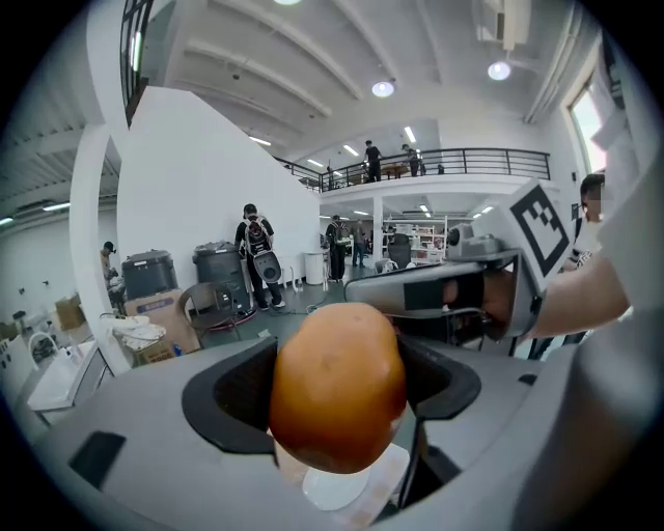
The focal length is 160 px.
How far away from the viewer does the food located at x=338, y=384 sit? Use meters. Answer: 0.08 m.
How far away from the viewer does the point at x=461, y=154 sit? Use meters. Answer: 3.14 m.
How far away from the viewer does the point at x=255, y=150 sit? Use meters. Answer: 2.23 m.
How far away from the viewer does the point at x=222, y=329 sit? Use meters. Answer: 1.59 m.
How far away from the viewer does the point at x=289, y=269 sit? Use meters. Answer: 3.17 m.
